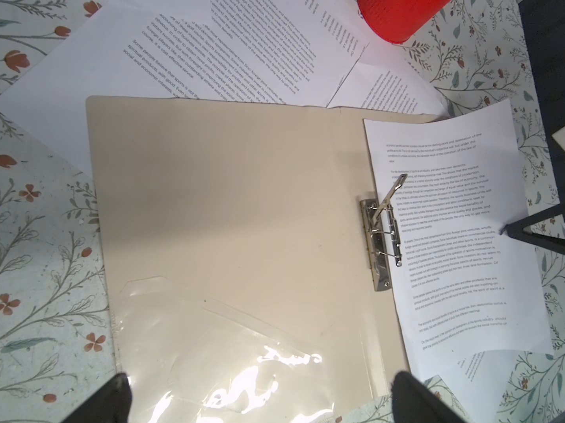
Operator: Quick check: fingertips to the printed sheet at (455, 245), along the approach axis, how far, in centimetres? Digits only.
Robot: 25.5
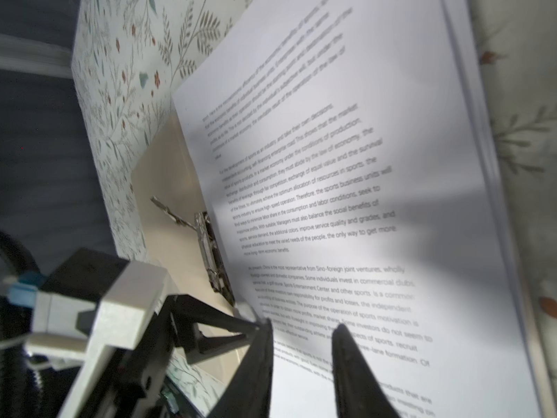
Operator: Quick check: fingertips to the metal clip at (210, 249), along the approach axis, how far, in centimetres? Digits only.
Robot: 13.8
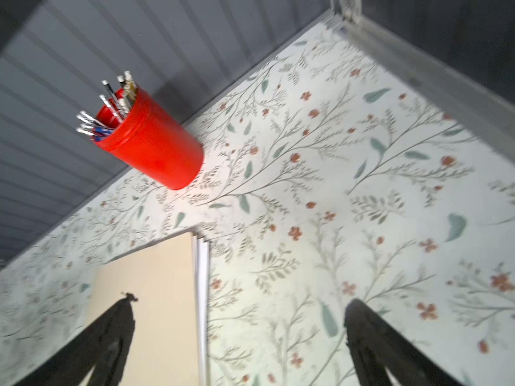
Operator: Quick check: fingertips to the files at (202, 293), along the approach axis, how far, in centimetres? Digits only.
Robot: 14.8
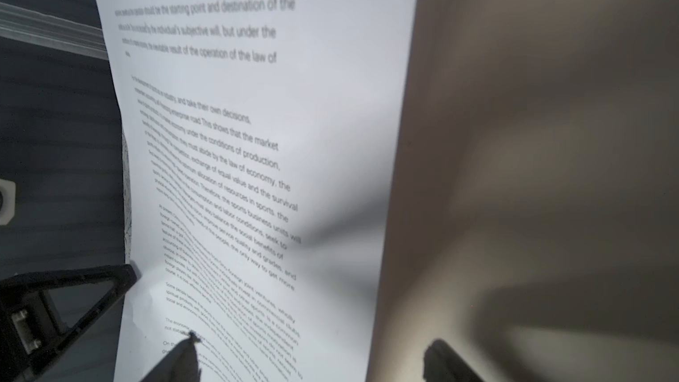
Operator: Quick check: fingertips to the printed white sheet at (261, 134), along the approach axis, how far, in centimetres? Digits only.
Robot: 3.7
